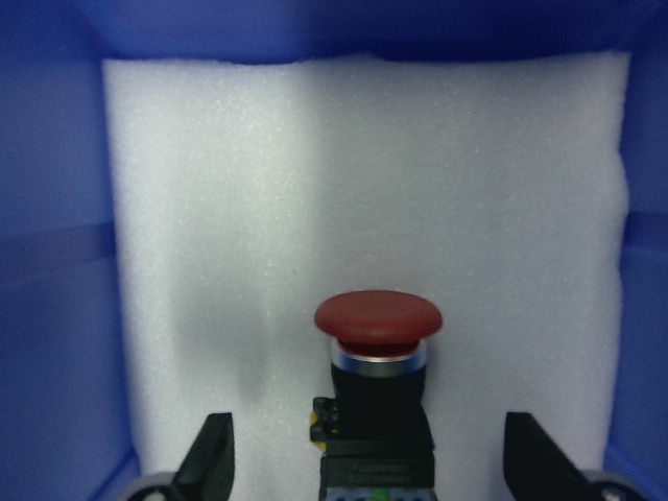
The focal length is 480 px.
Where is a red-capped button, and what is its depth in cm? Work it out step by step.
Position in the image: (372, 318)
Opposite edges: (315, 321), (442, 321)
Size in the image = 442 - 315 = 127 px
Real size ≈ 3.7 cm
Distance from the camera = focal length × real size / size in the image = 480 × 3.7 / 127 = 14.0 cm
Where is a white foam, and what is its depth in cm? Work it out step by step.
Position in the image: (279, 188)
Opposite edges: (123, 284), (617, 275)
Size in the image = √((617 - 123)² + (284 - 275)²) = 494 px
Real size ≈ 17.0 cm
Distance from the camera = focal length × real size / size in the image = 480 × 17.0 / 494 = 16.5 cm
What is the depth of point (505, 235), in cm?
16.5
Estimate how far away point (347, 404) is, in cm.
14.5
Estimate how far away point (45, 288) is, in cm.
13.0
